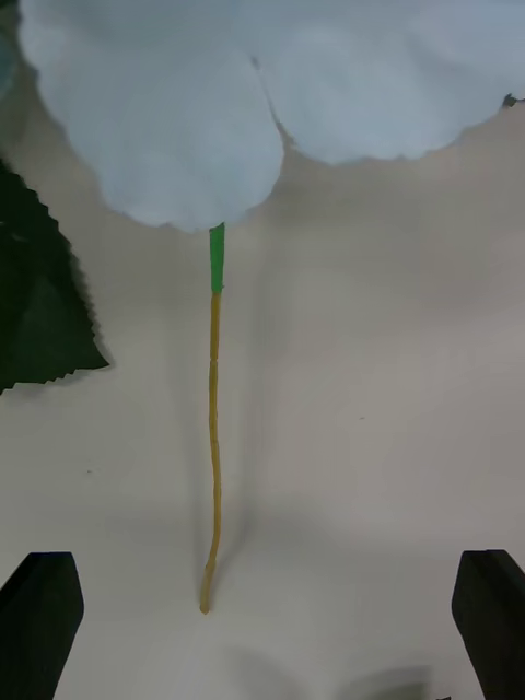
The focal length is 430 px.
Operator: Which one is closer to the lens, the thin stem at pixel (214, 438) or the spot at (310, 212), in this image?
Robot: the spot at (310, 212)
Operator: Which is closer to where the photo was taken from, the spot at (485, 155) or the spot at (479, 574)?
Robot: the spot at (479, 574)
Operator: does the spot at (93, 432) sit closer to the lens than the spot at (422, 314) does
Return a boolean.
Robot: false
